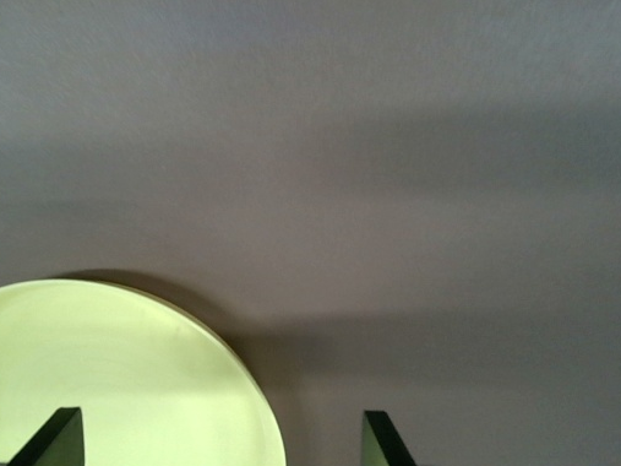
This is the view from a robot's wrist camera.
**Is the yellow plate seen at (186, 465) rightward of where the gripper currently is?**
nope

**Need depth of the yellow plate seen at (186, 465) from the camera.**
Close to 9.2 inches.

